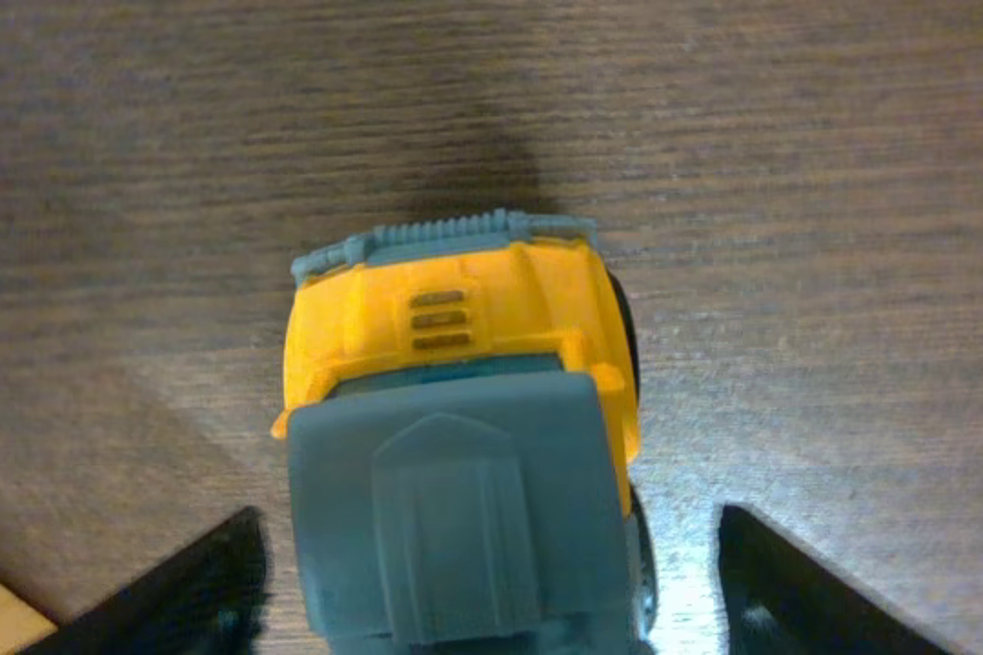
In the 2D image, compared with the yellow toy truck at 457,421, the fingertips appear lower.
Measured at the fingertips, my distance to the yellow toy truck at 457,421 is 35 millimetres.
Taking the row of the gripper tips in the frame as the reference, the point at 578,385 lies above it.
